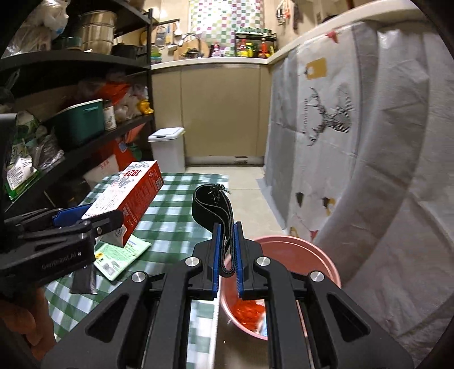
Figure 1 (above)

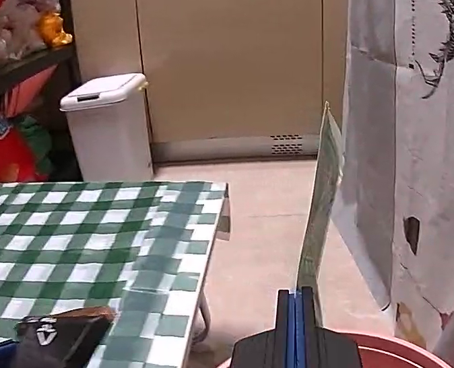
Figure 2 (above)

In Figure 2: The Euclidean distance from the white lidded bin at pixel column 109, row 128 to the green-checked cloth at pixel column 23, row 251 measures 0.640 m.
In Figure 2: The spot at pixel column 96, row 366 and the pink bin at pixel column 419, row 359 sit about 0.279 m from each other.
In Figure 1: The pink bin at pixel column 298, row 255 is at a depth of 0.381 m.
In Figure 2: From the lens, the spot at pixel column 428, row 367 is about 0.305 m away.
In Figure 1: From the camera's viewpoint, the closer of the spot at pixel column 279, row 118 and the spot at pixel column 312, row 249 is the spot at pixel column 312, row 249.
